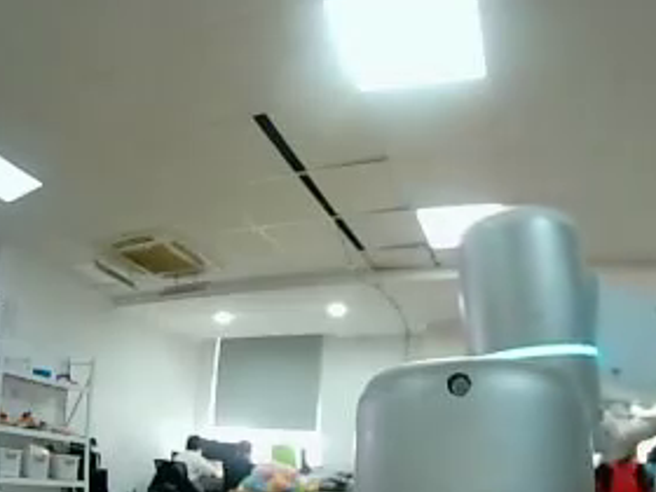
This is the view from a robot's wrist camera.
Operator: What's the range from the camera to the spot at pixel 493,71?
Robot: 214.0 cm
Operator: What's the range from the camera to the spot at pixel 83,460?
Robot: 419.0 cm
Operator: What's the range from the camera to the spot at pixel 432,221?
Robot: 344.9 cm
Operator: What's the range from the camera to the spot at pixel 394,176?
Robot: 304.9 cm
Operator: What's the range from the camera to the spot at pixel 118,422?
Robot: 505.2 cm
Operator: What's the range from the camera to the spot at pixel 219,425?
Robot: 576.2 cm
